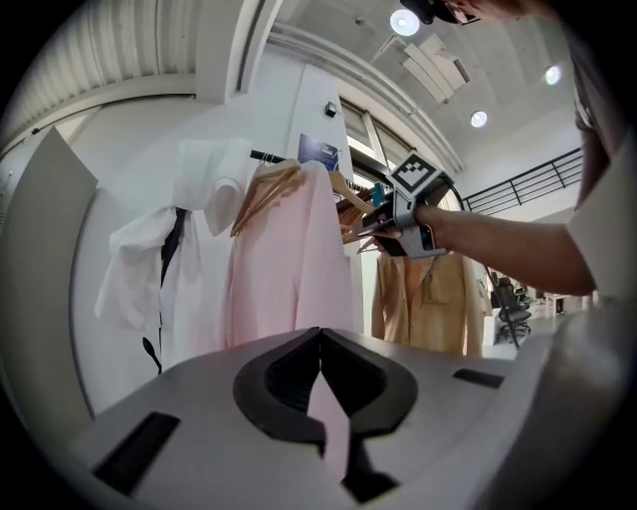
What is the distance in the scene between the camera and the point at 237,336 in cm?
34.7

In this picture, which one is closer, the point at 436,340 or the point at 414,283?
the point at 436,340

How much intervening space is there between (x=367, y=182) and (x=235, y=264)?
1740 millimetres

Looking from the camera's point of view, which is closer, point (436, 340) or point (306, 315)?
point (306, 315)

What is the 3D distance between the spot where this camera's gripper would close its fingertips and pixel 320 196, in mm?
159

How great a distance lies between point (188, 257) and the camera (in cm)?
25.1

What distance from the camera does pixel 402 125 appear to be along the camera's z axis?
260.6 centimetres

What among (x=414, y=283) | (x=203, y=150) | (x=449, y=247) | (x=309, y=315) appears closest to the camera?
(x=309, y=315)

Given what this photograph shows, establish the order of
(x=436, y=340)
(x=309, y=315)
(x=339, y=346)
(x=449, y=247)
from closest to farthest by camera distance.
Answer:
(x=339, y=346)
(x=309, y=315)
(x=449, y=247)
(x=436, y=340)

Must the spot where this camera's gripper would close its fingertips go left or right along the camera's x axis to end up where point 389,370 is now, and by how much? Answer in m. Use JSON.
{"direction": "right", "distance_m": 0.023}

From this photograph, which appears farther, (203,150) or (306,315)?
(203,150)

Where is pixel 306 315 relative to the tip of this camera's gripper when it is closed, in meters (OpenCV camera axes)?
(-0.021, 0.009, 0.038)

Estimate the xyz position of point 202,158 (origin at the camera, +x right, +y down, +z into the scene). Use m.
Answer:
(-0.281, -0.232, 0.273)

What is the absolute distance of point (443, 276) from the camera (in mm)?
537

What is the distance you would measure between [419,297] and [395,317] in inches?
7.00

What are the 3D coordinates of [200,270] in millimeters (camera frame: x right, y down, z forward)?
(-241, 32, 260)

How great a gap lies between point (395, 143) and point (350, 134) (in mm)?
1528

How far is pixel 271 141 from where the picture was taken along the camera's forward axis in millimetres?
817

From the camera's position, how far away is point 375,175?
5.639 feet

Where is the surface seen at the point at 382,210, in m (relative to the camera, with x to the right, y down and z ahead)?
(0.111, -0.076, 0.243)

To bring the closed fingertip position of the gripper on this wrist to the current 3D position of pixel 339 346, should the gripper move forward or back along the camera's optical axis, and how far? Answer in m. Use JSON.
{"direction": "back", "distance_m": 0.029}

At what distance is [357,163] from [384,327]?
1.682 m

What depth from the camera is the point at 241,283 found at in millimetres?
375

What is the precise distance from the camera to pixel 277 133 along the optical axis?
853 mm

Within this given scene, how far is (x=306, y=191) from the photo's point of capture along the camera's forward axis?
8.42 inches

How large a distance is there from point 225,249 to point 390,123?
4.171 m

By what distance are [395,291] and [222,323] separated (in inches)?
30.58
